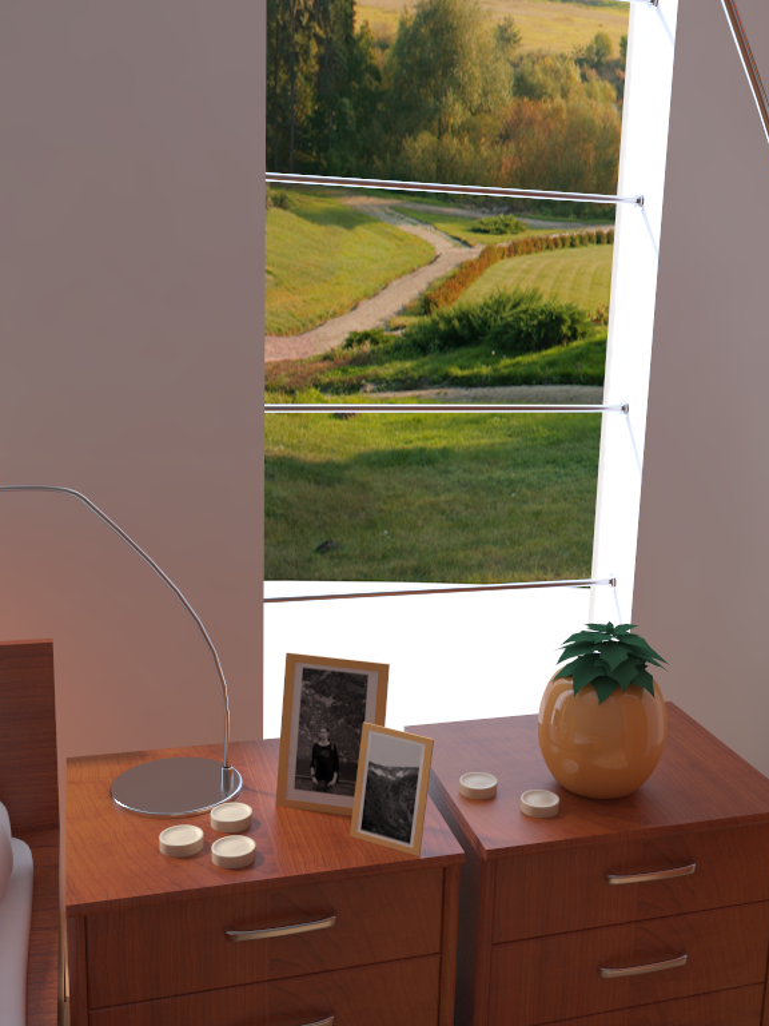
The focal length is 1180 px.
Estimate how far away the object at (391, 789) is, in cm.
138.8
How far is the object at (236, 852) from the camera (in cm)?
134.9
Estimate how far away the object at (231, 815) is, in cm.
142.7
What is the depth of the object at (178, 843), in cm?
136.7
